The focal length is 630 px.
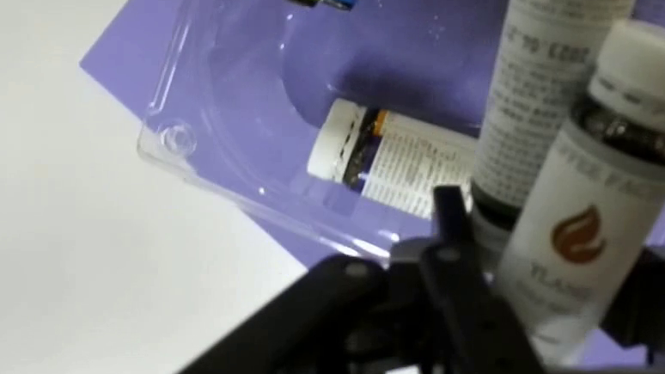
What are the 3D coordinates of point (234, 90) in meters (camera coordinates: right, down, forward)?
(-0.042, -0.042, 0.278)

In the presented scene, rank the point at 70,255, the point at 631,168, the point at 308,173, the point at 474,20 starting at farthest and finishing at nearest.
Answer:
1. the point at 70,255
2. the point at 308,173
3. the point at 474,20
4. the point at 631,168

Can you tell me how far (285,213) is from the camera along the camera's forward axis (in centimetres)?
29.2

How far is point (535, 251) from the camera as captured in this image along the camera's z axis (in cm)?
12.1

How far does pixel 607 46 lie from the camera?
108 mm

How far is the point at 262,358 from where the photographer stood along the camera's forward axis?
9.7cm

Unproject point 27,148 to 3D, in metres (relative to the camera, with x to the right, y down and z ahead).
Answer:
(-0.138, -0.018, 0.304)

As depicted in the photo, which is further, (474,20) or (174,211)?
(174,211)

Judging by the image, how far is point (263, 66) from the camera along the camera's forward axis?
0.272m

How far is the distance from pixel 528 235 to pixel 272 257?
192 millimetres

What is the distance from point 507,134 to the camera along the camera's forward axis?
137mm

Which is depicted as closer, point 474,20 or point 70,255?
point 474,20

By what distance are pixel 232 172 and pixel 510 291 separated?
0.604ft

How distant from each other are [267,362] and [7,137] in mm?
254

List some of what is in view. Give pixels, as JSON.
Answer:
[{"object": "clear container", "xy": [247, 110]}]

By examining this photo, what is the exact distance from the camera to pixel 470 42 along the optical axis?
25.3 centimetres

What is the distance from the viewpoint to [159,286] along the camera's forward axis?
316mm
